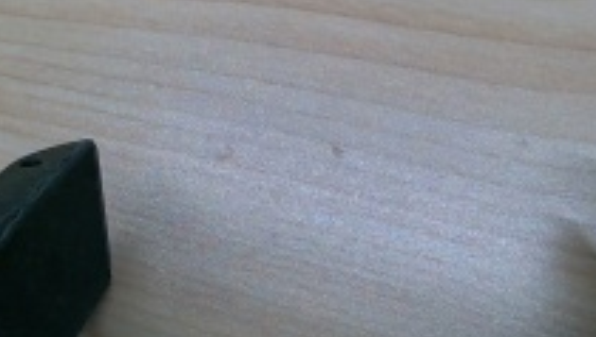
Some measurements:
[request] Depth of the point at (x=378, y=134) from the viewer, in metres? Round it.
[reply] roughly 0.11 m
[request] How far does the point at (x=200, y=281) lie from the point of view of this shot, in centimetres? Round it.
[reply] roughly 10 cm
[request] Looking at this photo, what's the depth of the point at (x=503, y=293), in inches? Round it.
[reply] roughly 4 in
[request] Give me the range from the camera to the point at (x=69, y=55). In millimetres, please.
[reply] roughly 120 mm
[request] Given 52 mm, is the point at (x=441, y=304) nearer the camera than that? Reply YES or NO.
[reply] NO
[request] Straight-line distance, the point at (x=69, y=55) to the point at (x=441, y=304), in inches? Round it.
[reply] roughly 3 in
